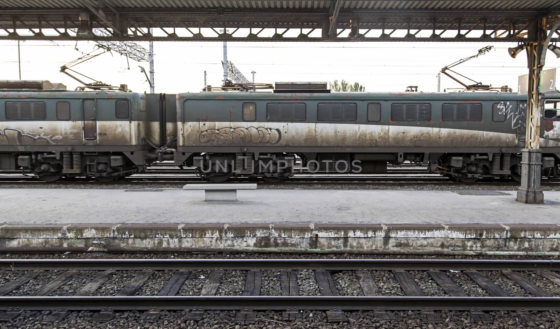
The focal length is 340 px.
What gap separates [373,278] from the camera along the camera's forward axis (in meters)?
4.82

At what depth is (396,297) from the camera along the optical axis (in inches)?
156

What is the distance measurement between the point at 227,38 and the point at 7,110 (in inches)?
329

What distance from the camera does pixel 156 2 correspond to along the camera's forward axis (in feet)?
29.6

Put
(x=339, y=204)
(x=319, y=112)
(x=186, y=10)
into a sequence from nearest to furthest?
(x=339, y=204), (x=186, y=10), (x=319, y=112)

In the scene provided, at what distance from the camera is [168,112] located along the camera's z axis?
1311cm

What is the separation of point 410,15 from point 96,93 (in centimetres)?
1046

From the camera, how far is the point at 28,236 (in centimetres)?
576

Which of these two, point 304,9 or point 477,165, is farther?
point 477,165

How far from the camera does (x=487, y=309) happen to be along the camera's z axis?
3938 mm

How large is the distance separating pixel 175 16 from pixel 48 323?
8.61m

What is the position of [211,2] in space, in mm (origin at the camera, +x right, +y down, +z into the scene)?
(-1817, -4297, 9072)

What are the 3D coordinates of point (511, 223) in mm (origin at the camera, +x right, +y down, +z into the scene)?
(4109, 1049, 6091)

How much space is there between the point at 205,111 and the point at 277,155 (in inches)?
118

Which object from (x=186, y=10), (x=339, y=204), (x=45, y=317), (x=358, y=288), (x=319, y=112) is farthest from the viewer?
(x=319, y=112)

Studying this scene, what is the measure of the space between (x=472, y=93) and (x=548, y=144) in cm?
313

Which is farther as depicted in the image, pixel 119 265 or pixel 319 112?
pixel 319 112

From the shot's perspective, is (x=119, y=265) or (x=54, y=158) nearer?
(x=119, y=265)

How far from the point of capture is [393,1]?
346 inches

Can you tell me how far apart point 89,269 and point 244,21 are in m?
7.87

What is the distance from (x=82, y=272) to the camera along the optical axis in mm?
4986

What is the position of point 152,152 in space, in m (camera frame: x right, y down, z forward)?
(-4.87, -0.47, 13.06)

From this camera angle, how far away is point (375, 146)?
40.0 ft
